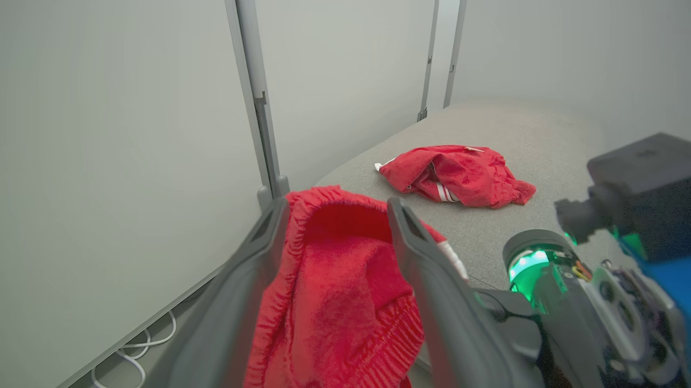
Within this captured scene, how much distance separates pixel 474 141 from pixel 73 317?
965 mm

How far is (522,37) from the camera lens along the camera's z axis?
3.690ft

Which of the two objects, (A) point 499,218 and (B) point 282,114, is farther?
(B) point 282,114

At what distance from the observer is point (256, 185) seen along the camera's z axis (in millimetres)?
764

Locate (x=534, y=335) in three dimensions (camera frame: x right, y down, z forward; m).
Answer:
(0.087, 0.070, 0.118)

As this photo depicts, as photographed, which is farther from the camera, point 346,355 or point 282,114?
point 282,114

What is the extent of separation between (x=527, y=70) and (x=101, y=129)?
4.954 ft

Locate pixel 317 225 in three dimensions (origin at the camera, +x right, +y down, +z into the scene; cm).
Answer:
(-1.3, 1.8, 11.9)

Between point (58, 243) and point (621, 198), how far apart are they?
688 millimetres

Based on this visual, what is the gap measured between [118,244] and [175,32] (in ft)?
1.417

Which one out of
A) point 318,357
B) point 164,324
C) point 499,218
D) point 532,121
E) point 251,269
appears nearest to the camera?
point 251,269

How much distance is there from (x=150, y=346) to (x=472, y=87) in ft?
5.427

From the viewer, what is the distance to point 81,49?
386 millimetres

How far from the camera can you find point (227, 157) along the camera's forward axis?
0.658m

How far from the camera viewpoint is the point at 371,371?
0.371 ft

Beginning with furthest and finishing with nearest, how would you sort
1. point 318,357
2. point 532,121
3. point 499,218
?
point 532,121 > point 499,218 > point 318,357

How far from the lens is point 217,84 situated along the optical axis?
58.6 centimetres

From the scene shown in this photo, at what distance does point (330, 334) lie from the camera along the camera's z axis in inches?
4.49

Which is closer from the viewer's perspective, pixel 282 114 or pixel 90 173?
pixel 90 173

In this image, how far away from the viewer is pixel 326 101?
0.891 m

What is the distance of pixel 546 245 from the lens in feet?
0.540

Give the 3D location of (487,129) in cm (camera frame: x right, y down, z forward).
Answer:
(41.2, -16.4, 76.0)

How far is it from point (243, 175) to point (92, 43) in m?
0.398
